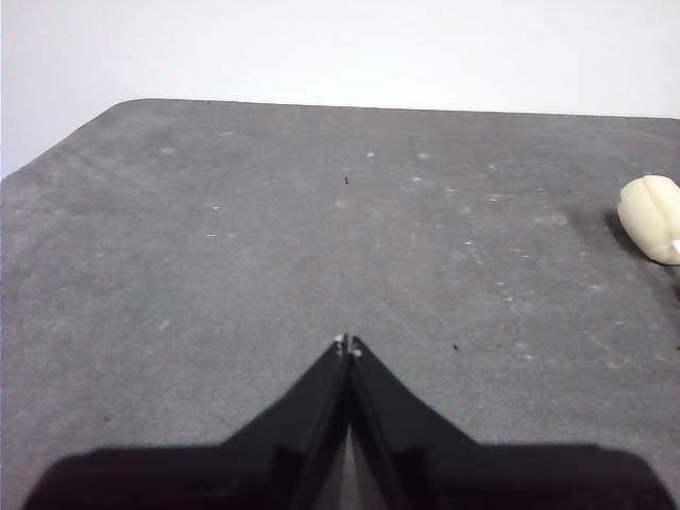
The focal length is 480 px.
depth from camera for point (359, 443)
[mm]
104 mm
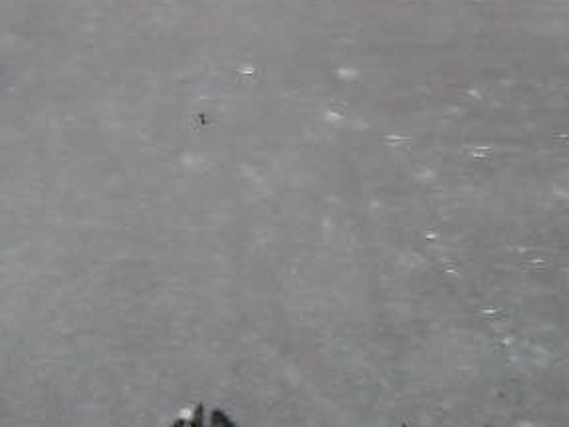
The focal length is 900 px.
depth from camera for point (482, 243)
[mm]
417 mm
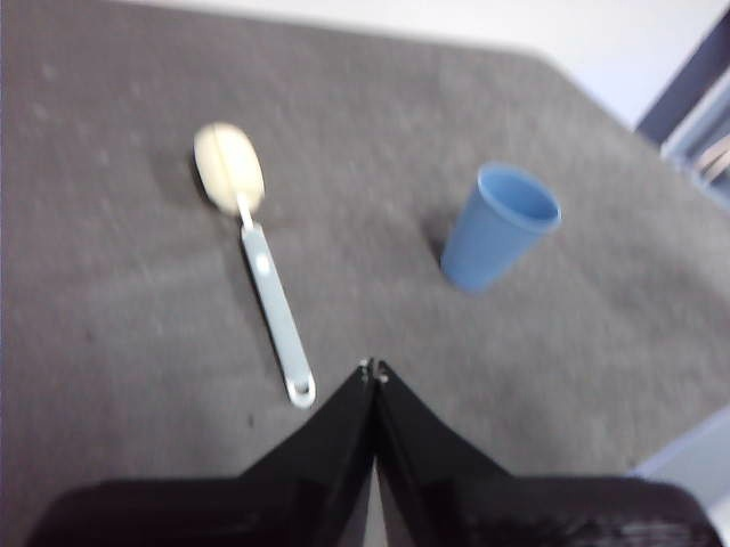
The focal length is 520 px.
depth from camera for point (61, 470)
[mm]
290 mm
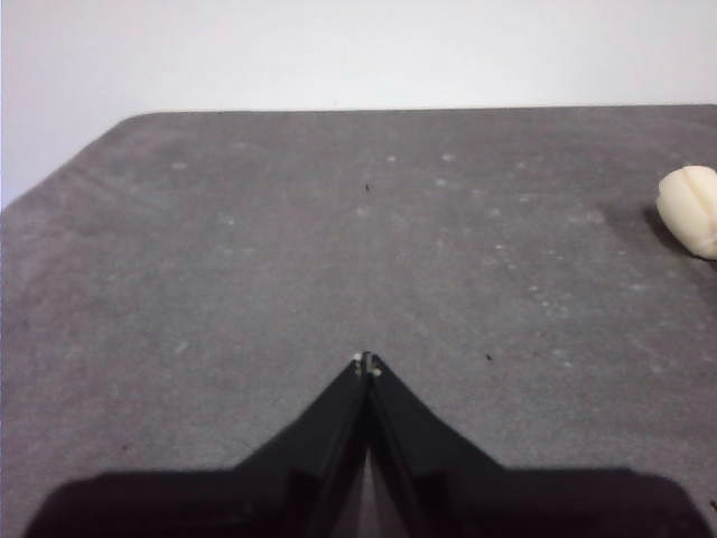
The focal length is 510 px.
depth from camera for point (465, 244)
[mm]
411 mm
